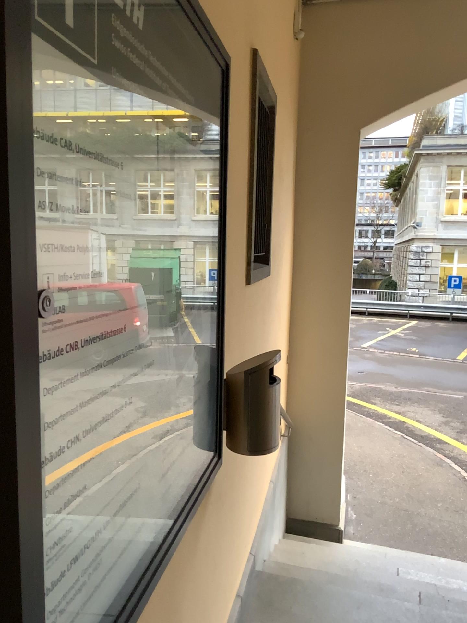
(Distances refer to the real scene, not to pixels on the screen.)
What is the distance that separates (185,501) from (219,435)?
40 centimetres

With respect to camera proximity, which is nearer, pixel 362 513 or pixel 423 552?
pixel 423 552

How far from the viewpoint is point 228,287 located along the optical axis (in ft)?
5.87

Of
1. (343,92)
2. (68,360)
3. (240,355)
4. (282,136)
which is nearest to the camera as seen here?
(68,360)

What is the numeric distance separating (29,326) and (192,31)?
2.80 ft

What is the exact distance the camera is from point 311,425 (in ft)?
13.6

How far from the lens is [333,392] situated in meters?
4.11

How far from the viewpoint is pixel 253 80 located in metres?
1.90

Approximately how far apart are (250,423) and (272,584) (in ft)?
3.88

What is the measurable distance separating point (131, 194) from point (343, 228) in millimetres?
3295

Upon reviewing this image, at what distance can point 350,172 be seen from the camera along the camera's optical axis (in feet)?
12.8

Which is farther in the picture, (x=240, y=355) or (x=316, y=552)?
(x=316, y=552)

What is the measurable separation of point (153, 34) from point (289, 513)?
3.93 metres

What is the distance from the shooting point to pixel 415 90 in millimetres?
3682

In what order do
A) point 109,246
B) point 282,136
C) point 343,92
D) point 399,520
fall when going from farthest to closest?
point 399,520
point 343,92
point 282,136
point 109,246

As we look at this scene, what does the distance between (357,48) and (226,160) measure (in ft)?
8.56

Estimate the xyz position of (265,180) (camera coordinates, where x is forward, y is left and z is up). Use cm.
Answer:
(273, -17, 66)

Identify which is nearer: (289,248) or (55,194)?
(55,194)

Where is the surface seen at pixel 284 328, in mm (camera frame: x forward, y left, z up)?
(3320, -336, -154)

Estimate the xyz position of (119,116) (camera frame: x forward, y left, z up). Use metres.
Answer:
(0.79, 0.17, 0.29)

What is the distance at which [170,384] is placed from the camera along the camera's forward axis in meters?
1.08

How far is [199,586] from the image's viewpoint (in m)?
1.56

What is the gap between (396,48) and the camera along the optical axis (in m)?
3.69
